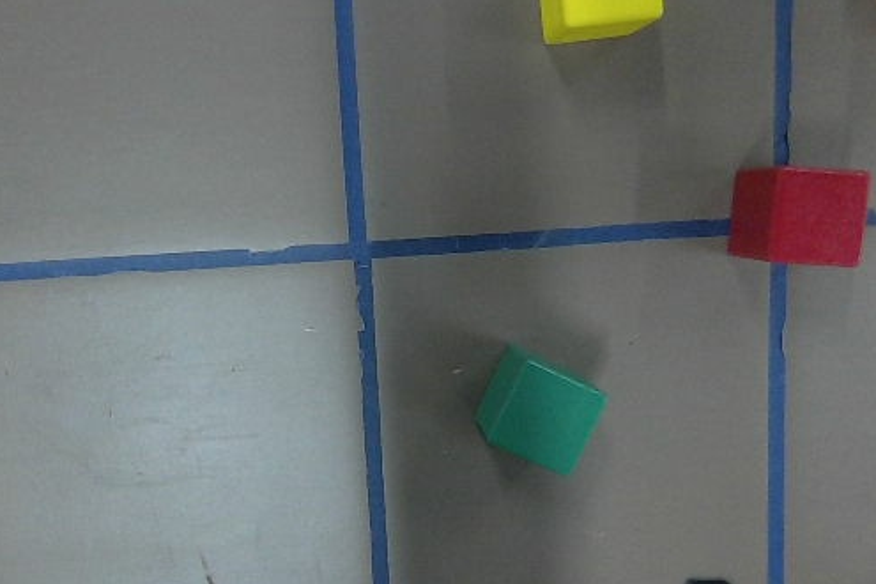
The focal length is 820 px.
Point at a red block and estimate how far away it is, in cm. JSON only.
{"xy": [795, 215], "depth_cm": 41.6}
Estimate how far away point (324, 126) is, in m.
0.452
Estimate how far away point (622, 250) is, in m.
0.466
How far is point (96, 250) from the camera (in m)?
0.459
